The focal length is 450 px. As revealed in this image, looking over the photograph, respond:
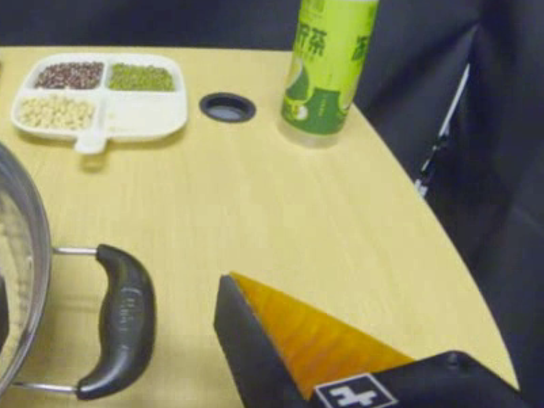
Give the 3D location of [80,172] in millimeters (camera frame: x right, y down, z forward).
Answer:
(-146, -25, 311)

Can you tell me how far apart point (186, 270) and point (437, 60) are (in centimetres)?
70.2

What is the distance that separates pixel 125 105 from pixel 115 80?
2.24 inches

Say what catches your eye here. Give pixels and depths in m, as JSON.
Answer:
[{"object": "green-labelled plastic bottle", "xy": [330, 39], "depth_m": 0.320}]

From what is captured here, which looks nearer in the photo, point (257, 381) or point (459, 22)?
point (257, 381)

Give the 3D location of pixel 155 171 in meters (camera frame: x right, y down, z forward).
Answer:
(-0.090, -0.028, 0.329)

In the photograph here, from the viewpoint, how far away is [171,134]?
0.368 meters

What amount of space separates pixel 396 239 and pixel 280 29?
484 millimetres

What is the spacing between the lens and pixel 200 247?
0.934ft

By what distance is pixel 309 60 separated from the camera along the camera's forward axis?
0.338 meters

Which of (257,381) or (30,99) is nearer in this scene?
(257,381)

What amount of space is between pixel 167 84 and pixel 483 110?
0.607 metres

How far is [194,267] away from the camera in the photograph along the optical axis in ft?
0.892

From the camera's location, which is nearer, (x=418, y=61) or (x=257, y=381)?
(x=257, y=381)

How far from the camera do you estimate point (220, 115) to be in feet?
1.324

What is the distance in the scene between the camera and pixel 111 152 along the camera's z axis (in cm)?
33.5

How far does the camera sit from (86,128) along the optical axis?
0.330 meters

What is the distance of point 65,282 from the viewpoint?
0.238 meters
